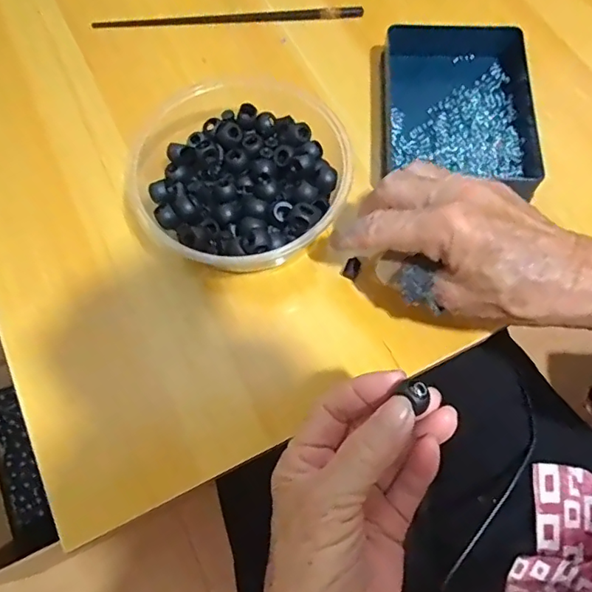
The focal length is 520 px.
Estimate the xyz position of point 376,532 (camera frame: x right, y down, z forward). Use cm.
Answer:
(4.0, 11.9, 26.3)

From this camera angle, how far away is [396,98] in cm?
41.4

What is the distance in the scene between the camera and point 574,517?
0.358 m

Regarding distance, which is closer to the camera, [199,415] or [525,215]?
[525,215]

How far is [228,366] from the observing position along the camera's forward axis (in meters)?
0.348

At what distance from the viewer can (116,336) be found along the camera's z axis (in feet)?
1.167

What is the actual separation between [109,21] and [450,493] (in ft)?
1.638

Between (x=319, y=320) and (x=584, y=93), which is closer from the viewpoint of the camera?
(x=319, y=320)

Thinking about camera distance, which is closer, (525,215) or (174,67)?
(525,215)

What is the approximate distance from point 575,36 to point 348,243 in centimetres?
30.9

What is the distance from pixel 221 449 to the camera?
12.80 inches

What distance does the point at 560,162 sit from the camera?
1.304ft

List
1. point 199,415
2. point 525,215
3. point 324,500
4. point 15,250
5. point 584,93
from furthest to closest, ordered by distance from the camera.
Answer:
1. point 584,93
2. point 15,250
3. point 199,415
4. point 525,215
5. point 324,500

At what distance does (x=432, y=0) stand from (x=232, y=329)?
1.167 ft

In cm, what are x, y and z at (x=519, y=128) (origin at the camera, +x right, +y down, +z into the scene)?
(17.0, -12.7, 39.8)

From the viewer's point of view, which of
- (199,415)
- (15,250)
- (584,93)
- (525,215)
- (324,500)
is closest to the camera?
(324,500)

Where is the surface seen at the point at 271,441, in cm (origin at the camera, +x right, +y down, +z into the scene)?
(-1.6, 9.1, 32.7)

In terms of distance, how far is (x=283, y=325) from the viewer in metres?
0.355

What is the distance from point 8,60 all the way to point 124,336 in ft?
0.942

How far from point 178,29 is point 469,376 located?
386mm

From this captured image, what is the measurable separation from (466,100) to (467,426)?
26.2cm

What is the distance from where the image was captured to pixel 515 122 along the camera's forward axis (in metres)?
0.402

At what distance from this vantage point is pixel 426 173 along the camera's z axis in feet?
1.008
